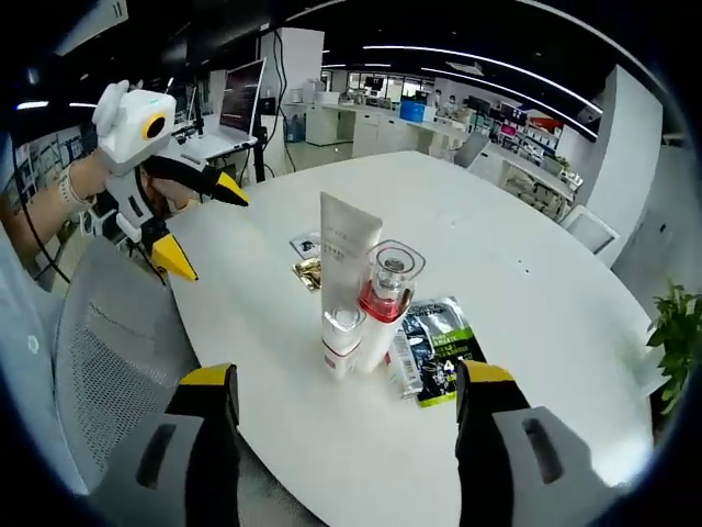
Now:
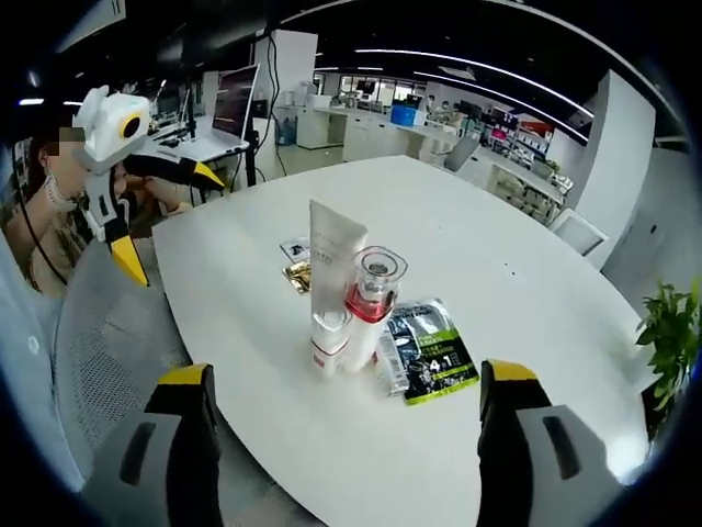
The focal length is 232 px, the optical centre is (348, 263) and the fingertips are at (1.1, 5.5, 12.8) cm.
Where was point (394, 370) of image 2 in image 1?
[407, 372]
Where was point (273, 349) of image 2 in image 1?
[283, 349]
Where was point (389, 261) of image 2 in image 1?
[406, 257]
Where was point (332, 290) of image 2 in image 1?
[345, 287]
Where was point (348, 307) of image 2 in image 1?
[361, 306]
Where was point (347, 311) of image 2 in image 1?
[360, 310]
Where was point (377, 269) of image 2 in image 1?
[394, 265]
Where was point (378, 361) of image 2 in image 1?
[391, 362]
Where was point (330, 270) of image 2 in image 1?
[343, 266]
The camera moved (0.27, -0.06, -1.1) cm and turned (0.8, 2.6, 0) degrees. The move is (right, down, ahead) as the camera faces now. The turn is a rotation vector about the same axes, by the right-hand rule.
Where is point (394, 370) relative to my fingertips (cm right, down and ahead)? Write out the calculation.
In image 1: (407, 372)
Lens distortion: small
Without the rotation = (407, 372) rotated by (-0.8, -2.6, 0) degrees = (396, 375)
Disparity in y = 375 − 370 = 5 px, too small to triangulate
Estimated depth ≈ 24.2 cm
Right of the camera ≈ 5.3 cm
Down from the camera ≈ 12.3 cm
From the fingertips = (right, down, depth) − fingertips = (5.3, 12.3, 24.2) − (1.1, 5.5, 12.8) = (4.2, 6.8, 11.4) cm
Would closing now pinch that exact spot? no
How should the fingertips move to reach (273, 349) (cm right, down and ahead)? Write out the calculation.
In image 1: (283, 349)
Lens distortion: small
Without the rotation = (283, 349) rotated by (-0.8, -2.6, 0) degrees = (271, 354)
Disparity in y = 354 − 349 = 5 px, too small to triangulate
Estimated depth ≈ 27.4 cm
Right of the camera ≈ -9.6 cm
Down from the camera ≈ 11.2 cm
From the fingertips = (right, down, depth) − fingertips = (-9.6, 11.2, 27.4) − (1.1, 5.5, 12.8) = (-10.7, 5.7, 14.6) cm
Would closing now pinch that exact spot? no
